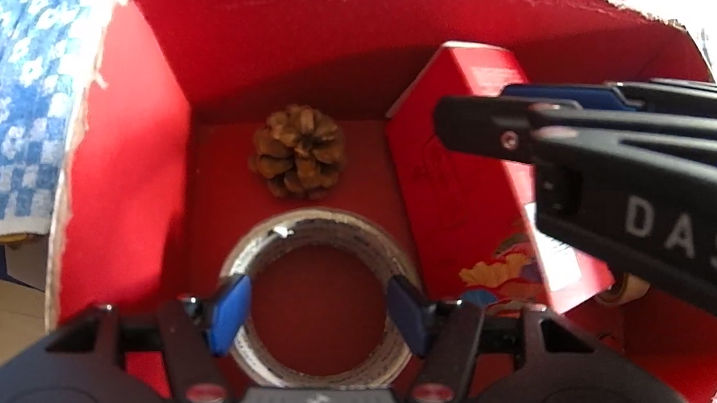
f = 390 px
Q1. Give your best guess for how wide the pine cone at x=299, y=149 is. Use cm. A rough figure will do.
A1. Roughly 5 centimetres.

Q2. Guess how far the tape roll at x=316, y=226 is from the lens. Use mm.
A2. Close to 183 millimetres.

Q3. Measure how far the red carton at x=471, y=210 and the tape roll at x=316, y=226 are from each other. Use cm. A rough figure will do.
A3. approx 7 centimetres

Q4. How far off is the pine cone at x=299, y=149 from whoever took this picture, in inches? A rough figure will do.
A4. It's 8 inches away.

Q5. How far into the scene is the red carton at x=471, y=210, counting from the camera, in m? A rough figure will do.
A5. I'd estimate 0.15 metres.

